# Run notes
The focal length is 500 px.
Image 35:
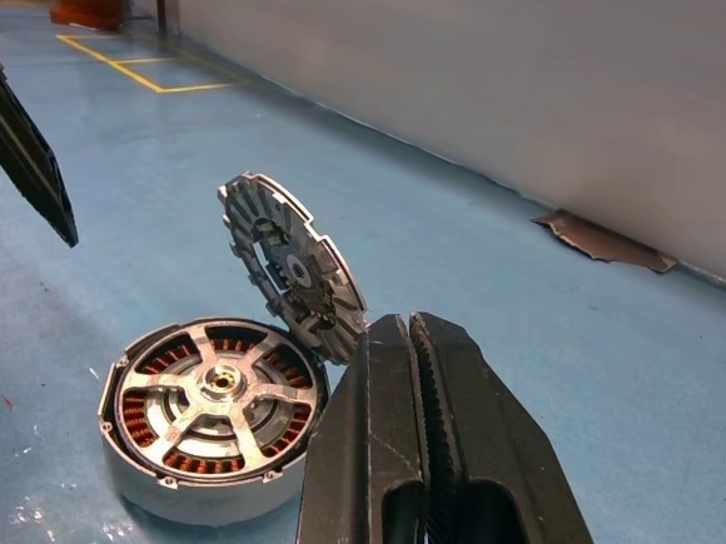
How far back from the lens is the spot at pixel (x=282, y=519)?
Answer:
0.199 m from the camera.
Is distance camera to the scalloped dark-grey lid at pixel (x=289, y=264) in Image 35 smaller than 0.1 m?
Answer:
No
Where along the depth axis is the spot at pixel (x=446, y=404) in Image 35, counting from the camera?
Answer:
0.069 m.
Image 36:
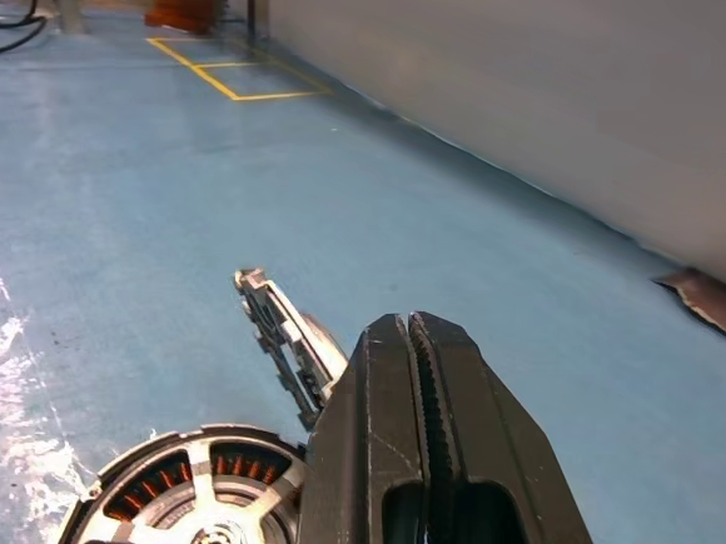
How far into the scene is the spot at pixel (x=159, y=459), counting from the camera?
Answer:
0.164 m.
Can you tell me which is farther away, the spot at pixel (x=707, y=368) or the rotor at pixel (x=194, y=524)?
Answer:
the spot at pixel (x=707, y=368)
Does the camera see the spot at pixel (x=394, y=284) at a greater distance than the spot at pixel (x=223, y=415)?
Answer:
Yes
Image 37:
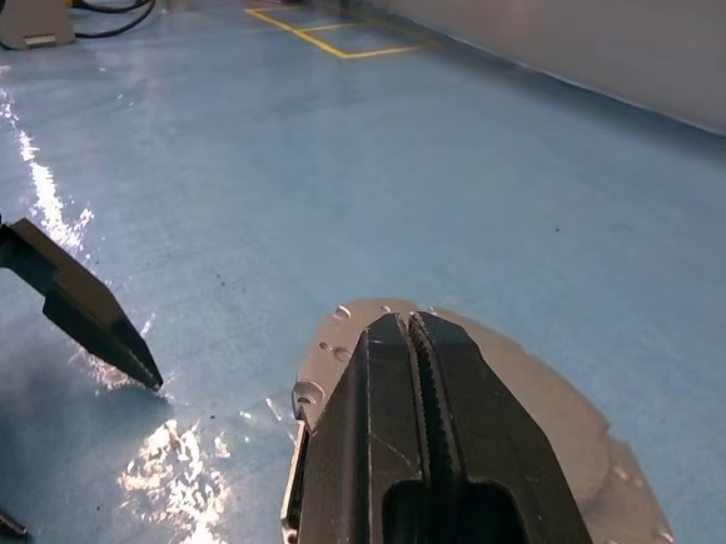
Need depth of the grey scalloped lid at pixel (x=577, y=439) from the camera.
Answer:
The camera is 0.102 m from the grey scalloped lid at pixel (x=577, y=439).
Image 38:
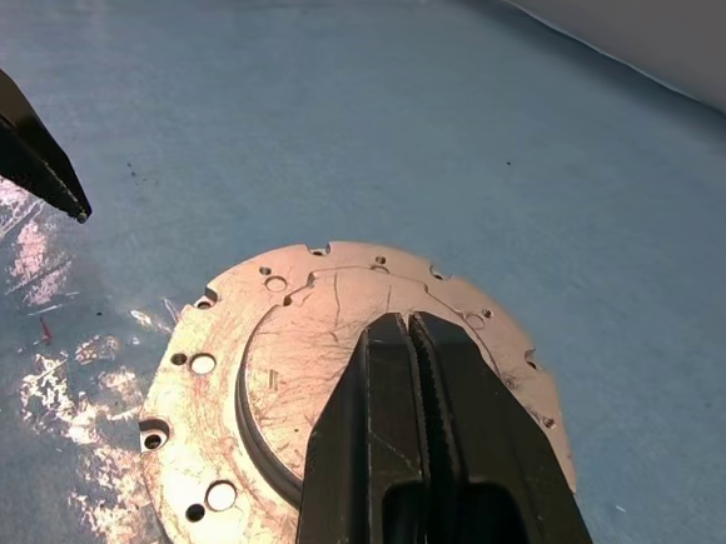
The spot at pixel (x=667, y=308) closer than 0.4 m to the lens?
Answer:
Yes
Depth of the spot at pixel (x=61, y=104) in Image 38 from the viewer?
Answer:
That's 0.237 m.
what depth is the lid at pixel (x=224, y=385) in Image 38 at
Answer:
Roughly 0.101 m from the viewpoint.
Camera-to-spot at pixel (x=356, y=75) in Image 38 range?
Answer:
Close to 0.331 m.
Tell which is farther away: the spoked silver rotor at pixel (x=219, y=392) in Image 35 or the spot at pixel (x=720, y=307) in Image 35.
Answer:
The spot at pixel (x=720, y=307) in Image 35, it's more distant.
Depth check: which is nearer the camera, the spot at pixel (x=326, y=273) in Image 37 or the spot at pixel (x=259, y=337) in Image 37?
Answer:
The spot at pixel (x=259, y=337) in Image 37 is nearer the lens.
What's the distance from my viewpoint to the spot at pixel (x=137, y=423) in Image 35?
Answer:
It's about 0.191 m away.
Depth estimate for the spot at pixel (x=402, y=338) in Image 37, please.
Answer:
Roughly 0.086 m from the viewpoint.
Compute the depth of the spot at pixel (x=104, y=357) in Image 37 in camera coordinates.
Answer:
I'd estimate 0.182 m.
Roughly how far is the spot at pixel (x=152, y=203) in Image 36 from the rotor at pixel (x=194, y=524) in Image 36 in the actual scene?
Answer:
My estimate is 0.294 m.
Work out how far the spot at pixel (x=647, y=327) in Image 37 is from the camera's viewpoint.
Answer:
0.241 m, roughly.
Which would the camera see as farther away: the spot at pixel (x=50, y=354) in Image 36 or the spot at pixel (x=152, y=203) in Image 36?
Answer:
The spot at pixel (x=152, y=203) in Image 36 is farther.
